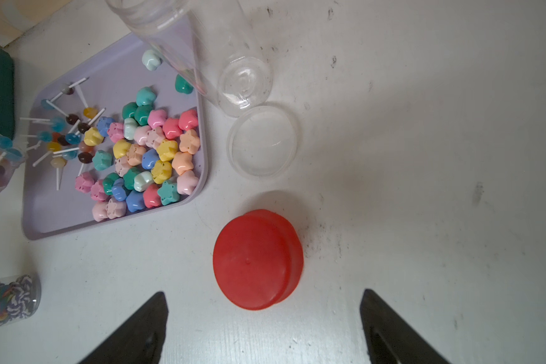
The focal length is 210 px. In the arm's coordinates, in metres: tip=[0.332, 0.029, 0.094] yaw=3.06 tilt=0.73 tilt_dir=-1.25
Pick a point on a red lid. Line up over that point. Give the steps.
Red lid: pixel (258, 253)
Going straight down, the gripper lands at: (286, 278)
Gap right in the image ≈ -0.020 m
Gap up in the image ≈ 0.015 m
Image right, in the arm's axes = (cos(yaw), sin(yaw)) = (cos(3.06), sin(3.06)) = (-0.997, 0.082)
Image up, in the arm's axes = (-sin(yaw), cos(yaw)) = (-0.082, -0.997)
Move = gap right × image right + gap up × image up = -0.020 × (-0.997, 0.082) + 0.015 × (-0.082, -0.997) = (0.019, -0.017) m
New position = tip + move = (0.332, 0.029) + (0.019, -0.017) = (0.351, 0.012) m
Distance to move = √(0.019² + (-0.017)²) = 0.025 m
Already lined up (within 0.02 m)? 0.025 ≥ 0.02, so no
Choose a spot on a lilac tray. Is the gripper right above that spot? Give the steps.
Lilac tray: pixel (57, 212)
Going straight down, the gripper lands at: (286, 278)
Gap right in the image ≈ -0.324 m
Gap up in the image ≈ 0.050 m
Image right, in the arm's axes = (cos(yaw), sin(yaw)) = (cos(3.06), sin(3.06)) = (-0.997, 0.082)
Image up, in the arm's axes = (-sin(yaw), cos(yaw)) = (-0.082, -0.997)
Move = gap right × image right + gap up × image up = -0.324 × (-0.997, 0.082) + 0.050 × (-0.082, -0.997) = (0.319, -0.076) m
New position = tip + move = (0.332, 0.029) + (0.319, -0.076) = (0.651, -0.047) m
Distance to move = √(0.319² + (-0.076)²) = 0.328 m
Lined up (within 0.02 m)? 0.328 ≥ 0.02, so no
